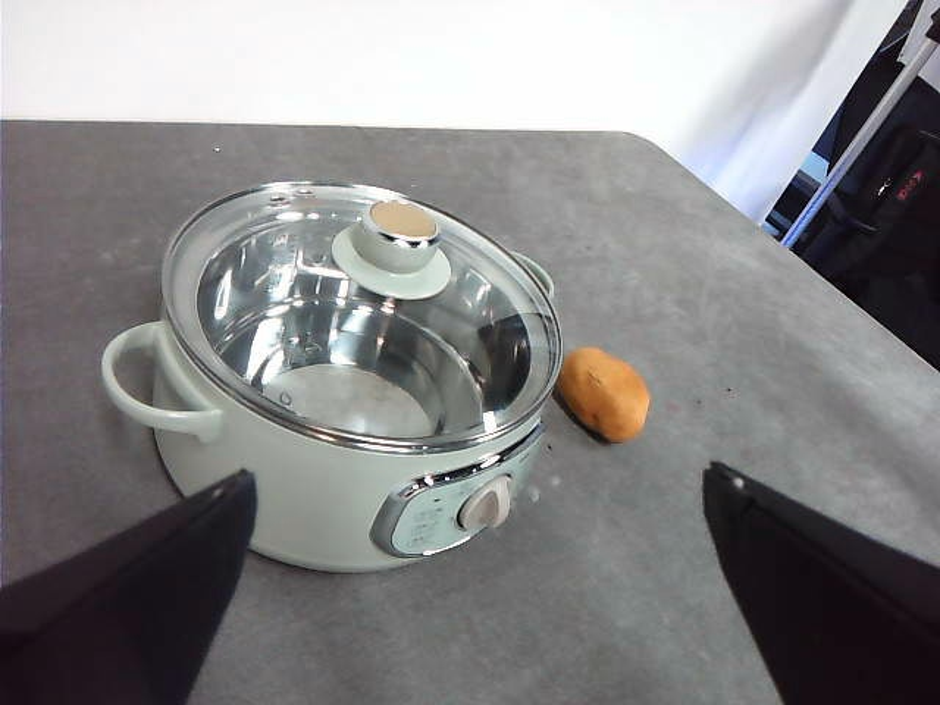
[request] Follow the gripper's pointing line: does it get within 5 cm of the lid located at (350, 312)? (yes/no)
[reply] no
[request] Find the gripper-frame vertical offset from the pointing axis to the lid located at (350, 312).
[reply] down: 7.3 cm
